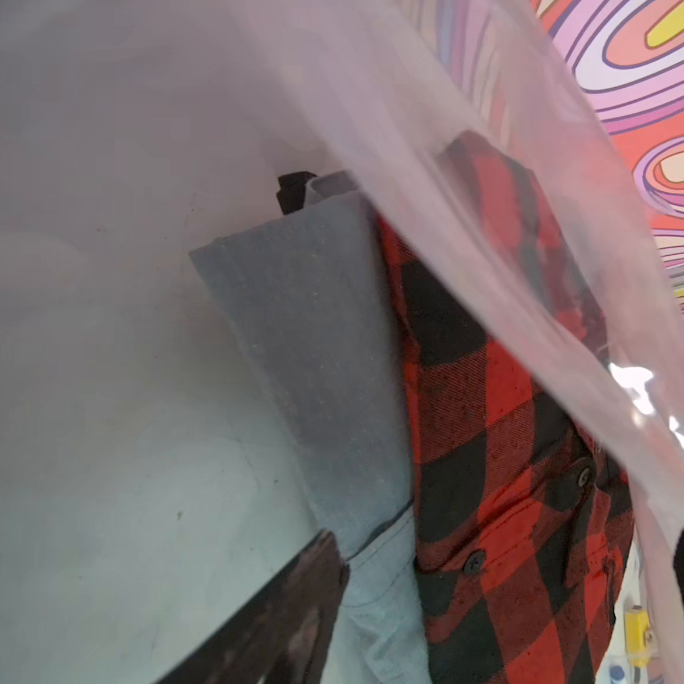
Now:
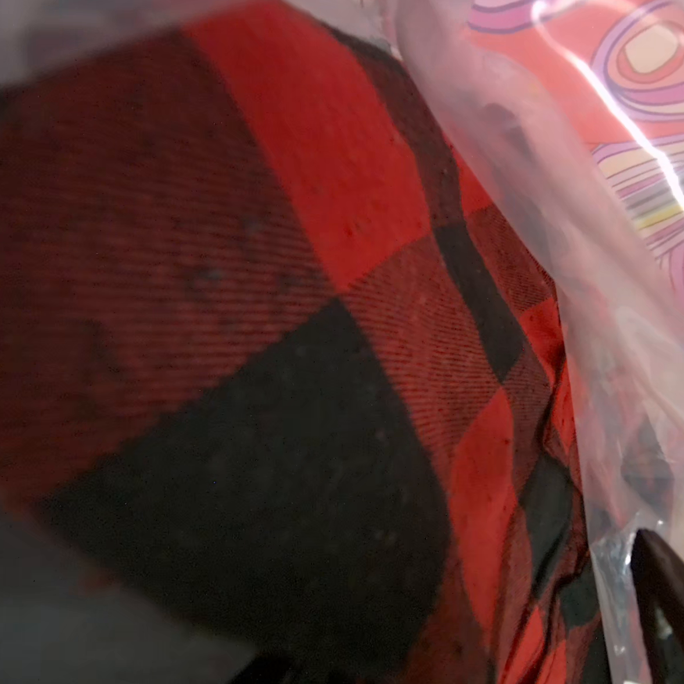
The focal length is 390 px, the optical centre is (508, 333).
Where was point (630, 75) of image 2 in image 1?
[664, 182]
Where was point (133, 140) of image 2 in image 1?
moved
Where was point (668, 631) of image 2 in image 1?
on the gripper
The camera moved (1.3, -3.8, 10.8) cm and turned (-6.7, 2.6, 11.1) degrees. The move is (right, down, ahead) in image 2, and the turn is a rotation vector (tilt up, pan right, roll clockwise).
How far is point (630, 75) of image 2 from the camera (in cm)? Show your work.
In image 1: (664, 182)
Lens distortion: small, but non-square pixels can throw off triangulation
Estimated depth ≈ 44.3 cm
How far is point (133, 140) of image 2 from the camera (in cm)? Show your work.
In image 1: it moved, so can't triangulate
Estimated depth ≈ 5.3 cm
